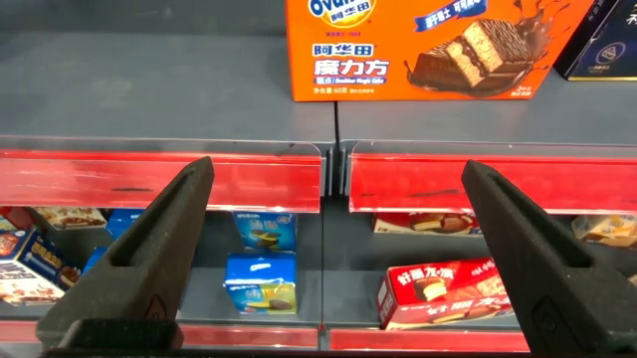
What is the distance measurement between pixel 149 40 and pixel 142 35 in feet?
0.039

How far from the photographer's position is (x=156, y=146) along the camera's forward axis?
0.698ft

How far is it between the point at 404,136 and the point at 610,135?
0.135 m

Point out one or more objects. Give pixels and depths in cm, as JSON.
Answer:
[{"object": "red box", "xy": [449, 292], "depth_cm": 45.3}, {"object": "red shelf-edge strips", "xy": [239, 179], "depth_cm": 21.5}, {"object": "orange box", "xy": [413, 50], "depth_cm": 20.5}]

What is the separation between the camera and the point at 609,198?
21.6 cm

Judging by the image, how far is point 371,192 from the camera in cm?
22.0

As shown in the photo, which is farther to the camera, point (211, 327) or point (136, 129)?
point (211, 327)

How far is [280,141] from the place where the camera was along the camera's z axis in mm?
210

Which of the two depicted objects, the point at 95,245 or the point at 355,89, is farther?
the point at 95,245

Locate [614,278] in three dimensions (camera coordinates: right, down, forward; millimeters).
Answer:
(67, 23, 73)

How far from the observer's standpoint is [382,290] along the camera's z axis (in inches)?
19.81

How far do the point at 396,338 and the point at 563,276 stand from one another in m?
0.512

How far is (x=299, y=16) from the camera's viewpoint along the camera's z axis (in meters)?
0.188

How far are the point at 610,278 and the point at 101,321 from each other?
0.107 metres

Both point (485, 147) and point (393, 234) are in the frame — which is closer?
point (485, 147)

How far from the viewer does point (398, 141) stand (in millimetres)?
210

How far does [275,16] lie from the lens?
1.024 ft

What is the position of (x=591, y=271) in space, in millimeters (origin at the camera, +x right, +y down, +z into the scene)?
(64, 22, 75)
